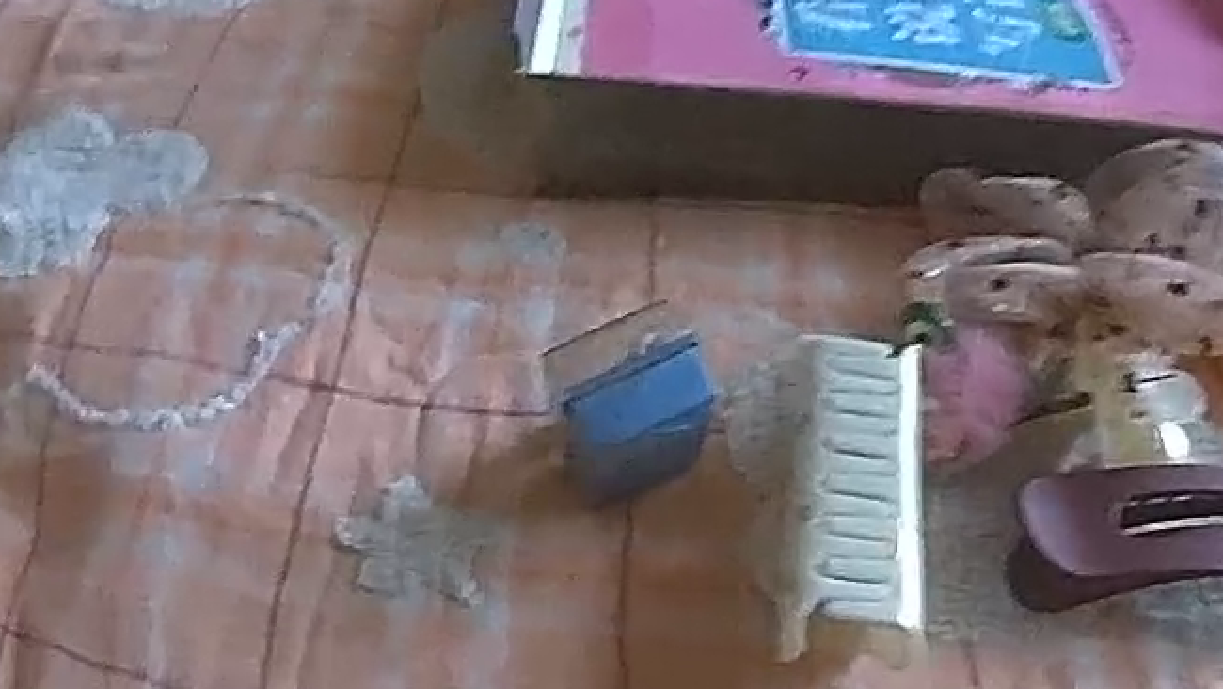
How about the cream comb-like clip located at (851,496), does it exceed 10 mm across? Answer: yes
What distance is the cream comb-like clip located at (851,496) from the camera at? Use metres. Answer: 0.23 m
